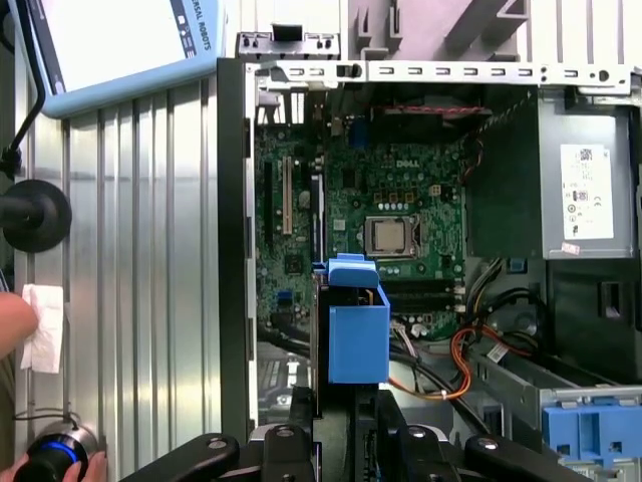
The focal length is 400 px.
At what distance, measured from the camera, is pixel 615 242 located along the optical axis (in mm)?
323

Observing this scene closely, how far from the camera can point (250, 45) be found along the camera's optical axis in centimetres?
33.8

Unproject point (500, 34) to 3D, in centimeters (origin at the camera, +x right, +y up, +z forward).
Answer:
(21.5, 25.5, 47.3)

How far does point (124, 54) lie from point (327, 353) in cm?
44.6

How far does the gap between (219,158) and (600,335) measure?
0.39 m

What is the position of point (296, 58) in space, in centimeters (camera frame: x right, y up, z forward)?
(-2.1, 16.0, 33.8)

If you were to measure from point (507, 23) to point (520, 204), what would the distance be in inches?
9.61

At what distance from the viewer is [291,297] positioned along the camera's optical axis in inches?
17.54

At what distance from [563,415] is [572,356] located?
0.15 m

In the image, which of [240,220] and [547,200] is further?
[547,200]

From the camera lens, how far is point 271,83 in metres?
0.34

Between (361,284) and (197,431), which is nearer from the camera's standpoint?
(361,284)

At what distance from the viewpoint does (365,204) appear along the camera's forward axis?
45.6 cm

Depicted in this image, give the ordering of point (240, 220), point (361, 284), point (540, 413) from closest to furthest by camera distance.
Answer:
point (361, 284) < point (240, 220) < point (540, 413)

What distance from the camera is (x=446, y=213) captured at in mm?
461

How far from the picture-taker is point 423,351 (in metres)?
0.46

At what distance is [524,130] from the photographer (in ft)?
1.13

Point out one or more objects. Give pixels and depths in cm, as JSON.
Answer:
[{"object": "blue-handled carrier", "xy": [593, 427], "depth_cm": 31.0}]
